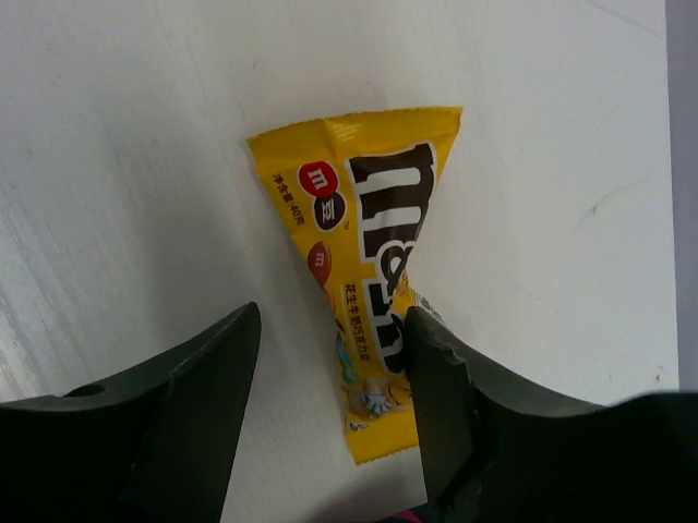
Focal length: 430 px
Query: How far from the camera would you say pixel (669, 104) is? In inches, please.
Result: 9.0 inches.
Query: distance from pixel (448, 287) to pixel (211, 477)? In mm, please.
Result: 121 millimeters.
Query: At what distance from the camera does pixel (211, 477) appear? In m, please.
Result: 0.100 meters.
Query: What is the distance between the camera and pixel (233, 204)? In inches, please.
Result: 5.6 inches.
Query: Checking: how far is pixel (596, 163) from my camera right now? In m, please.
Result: 0.211 meters.
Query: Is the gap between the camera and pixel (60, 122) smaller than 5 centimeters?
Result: No.
